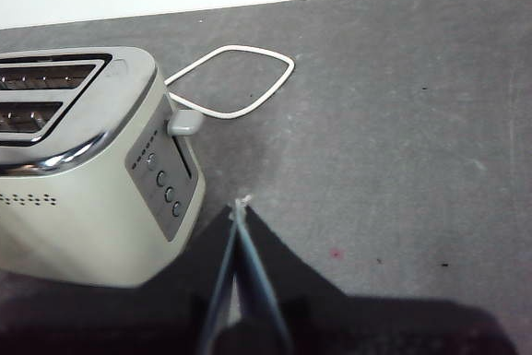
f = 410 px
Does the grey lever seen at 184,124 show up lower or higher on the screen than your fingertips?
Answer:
Higher.
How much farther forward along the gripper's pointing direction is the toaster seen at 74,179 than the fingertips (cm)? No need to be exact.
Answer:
14 cm.
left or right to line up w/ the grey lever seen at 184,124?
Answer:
Left.
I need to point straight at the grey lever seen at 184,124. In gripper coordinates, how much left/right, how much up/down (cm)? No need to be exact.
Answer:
5 cm left and 5 cm down.
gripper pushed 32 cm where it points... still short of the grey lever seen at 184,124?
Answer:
No.
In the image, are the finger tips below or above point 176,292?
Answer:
Above.
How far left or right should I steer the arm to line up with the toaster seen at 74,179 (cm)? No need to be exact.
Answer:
11 cm left.
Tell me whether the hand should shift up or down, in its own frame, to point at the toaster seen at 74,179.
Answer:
Down.
